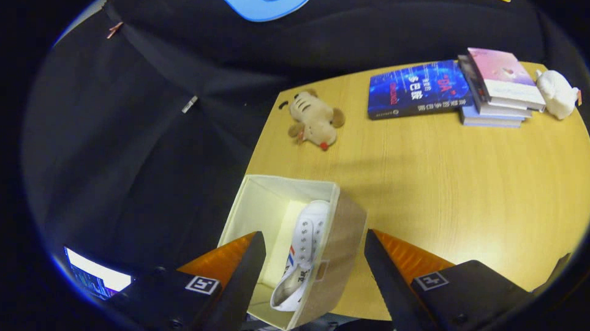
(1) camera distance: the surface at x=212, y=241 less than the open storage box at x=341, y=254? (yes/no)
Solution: No
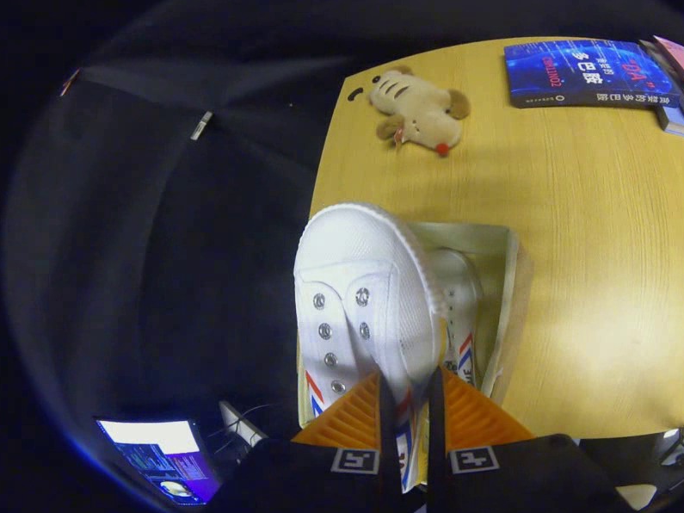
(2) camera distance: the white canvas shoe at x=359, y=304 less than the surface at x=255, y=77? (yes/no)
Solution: Yes
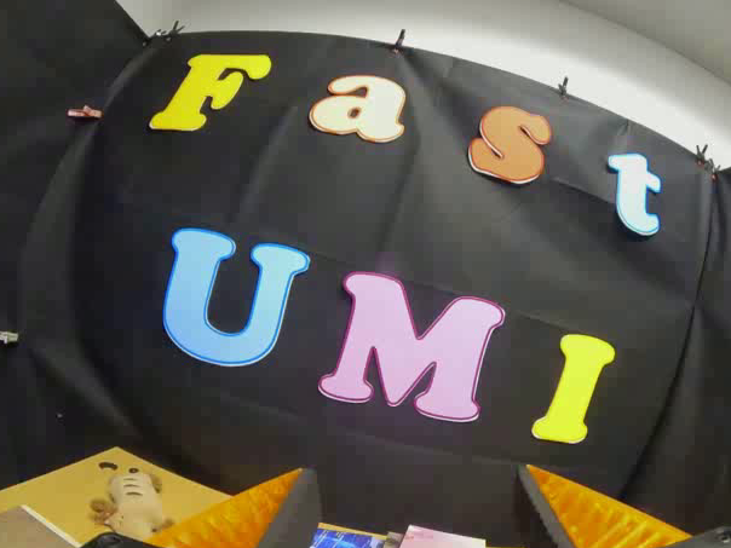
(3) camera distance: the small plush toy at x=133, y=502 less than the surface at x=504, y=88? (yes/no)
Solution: Yes
